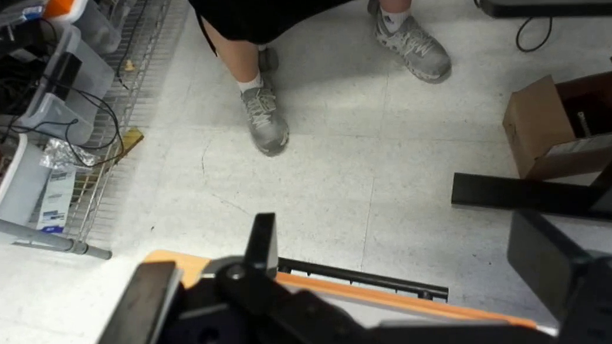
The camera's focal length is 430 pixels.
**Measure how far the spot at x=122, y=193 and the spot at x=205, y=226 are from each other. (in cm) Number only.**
30.9

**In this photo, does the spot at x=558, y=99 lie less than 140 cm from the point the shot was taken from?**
Yes.

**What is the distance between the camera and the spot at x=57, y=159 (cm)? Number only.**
121.2

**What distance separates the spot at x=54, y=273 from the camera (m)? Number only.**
1.243

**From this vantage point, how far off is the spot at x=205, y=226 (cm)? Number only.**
116.4

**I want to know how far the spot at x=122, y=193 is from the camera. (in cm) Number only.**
129.0

